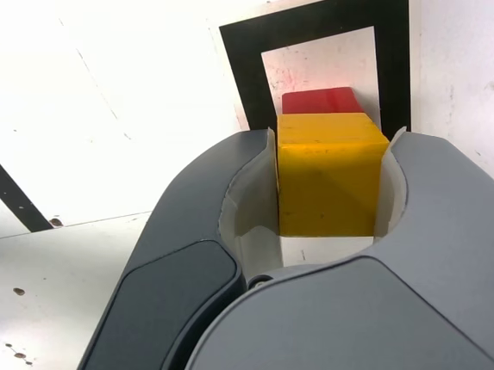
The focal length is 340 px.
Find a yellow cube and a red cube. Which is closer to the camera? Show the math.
Yellow cube: pixel (329, 179), depth: about 10.9 cm
Red cube: pixel (321, 101), depth: about 18.0 cm
Compare the depths: 10.9 < 18.0
Answer: yellow cube
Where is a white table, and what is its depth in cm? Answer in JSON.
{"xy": [129, 70], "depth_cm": 18.8}
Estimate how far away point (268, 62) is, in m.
0.186
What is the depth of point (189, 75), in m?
0.190
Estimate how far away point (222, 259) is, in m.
0.070
